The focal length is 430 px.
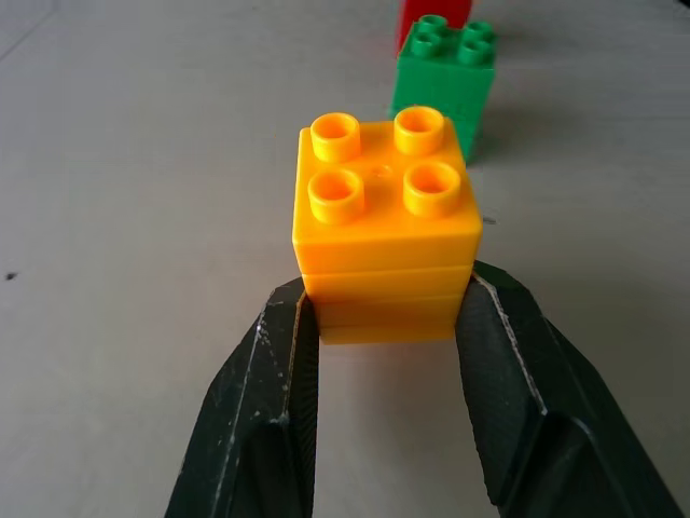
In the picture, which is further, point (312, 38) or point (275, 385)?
point (312, 38)

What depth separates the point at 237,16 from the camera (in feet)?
0.805

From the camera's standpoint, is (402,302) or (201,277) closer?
(402,302)

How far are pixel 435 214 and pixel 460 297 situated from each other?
0.83 inches

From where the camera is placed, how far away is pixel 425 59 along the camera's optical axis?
14.6cm

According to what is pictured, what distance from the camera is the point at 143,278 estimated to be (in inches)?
5.21

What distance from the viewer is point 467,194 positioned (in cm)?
7.8

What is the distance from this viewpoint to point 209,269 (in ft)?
0.436

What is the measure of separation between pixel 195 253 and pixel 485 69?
0.115m

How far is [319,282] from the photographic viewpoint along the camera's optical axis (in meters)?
0.083

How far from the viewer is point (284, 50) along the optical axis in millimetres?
223

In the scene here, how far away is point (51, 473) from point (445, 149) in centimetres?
11.6

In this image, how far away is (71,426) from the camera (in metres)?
0.106

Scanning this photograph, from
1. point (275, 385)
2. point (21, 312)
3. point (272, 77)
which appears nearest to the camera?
point (275, 385)

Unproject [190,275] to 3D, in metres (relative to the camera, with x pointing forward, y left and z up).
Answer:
(0.132, 0.048, -0.005)

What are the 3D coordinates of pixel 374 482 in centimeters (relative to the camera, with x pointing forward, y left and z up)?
(8.6, -0.6, -4.5)

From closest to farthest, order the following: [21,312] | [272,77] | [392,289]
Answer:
[392,289] < [21,312] < [272,77]

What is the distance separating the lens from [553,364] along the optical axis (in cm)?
6.2

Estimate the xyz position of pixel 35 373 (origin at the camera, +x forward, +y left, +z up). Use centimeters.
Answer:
(11.3, 8.3, -3.1)

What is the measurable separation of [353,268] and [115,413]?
2.97 inches

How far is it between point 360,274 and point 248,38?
0.662 ft

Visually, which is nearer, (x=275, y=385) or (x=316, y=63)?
(x=275, y=385)
